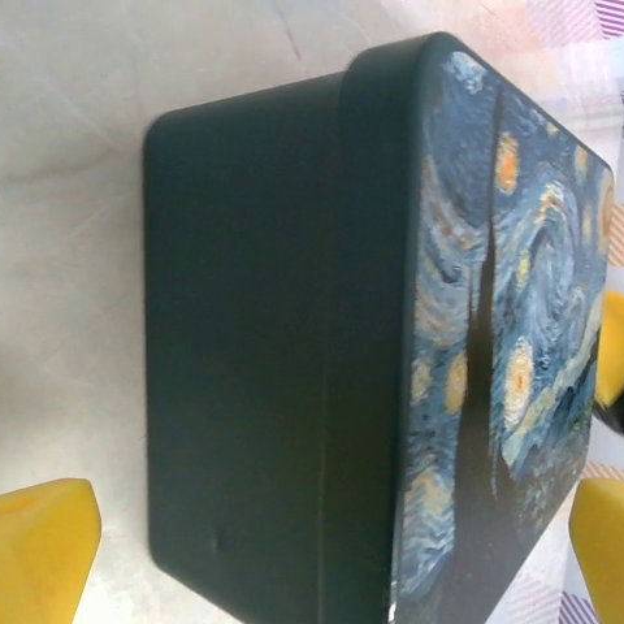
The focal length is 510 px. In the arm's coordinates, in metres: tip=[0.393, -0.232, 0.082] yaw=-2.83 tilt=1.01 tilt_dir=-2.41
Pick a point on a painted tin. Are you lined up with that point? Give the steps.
Painted tin: pixel (364, 338)
Spot straight below the gripper: (334, 506)
Offset right in the picture ≈ -0.002 m
Offset up in the picture ≈ 0.032 m
Picture right, in the arm's axes = (cos(yaw), sin(yaw)) = (cos(-2.83), sin(-2.83)) = (-0.952, -0.307)
Picture up, in the arm's axes = (-sin(yaw), cos(yaw)) = (0.307, -0.952)
Move = offset right × picture right + offset up × picture up = -0.002 × (-0.952, -0.307) + 0.032 × (0.307, -0.952) = (0.012, -0.030) m
Target = tip + move = (0.393, -0.232) + (0.012, -0.030) = (0.405, -0.262) m
Distance to move = √(0.012² + (-0.030)²) = 0.032 m
Lined up (within 0.02 m)? 0.032 ≥ 0.02, so no
